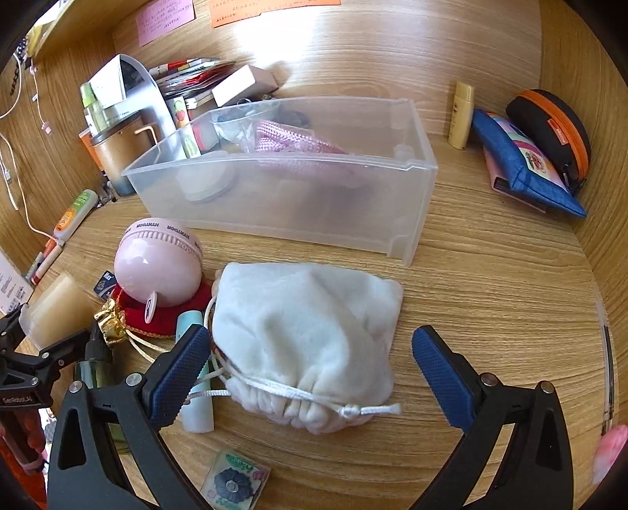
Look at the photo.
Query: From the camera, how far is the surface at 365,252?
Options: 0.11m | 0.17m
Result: 0.17m
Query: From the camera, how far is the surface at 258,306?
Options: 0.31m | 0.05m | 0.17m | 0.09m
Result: 0.09m
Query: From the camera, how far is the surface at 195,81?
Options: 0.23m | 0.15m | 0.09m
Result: 0.23m
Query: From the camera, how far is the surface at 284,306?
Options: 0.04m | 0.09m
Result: 0.09m
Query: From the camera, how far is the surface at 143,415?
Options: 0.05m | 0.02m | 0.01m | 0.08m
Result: 0.05m
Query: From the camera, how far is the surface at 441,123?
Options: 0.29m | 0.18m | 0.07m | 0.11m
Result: 0.29m
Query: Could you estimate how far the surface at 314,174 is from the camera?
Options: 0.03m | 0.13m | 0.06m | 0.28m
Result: 0.13m
